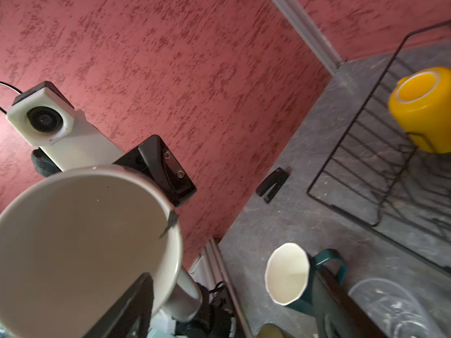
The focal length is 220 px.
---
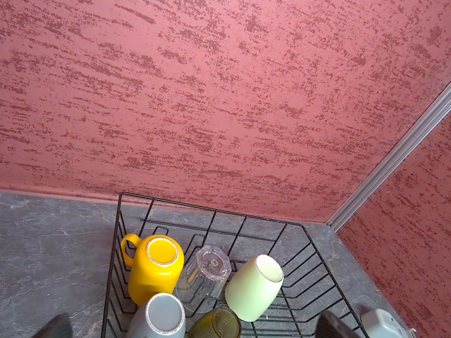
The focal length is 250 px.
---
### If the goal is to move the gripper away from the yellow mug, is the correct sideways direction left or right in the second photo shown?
Right

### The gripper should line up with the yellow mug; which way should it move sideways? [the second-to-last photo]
Right

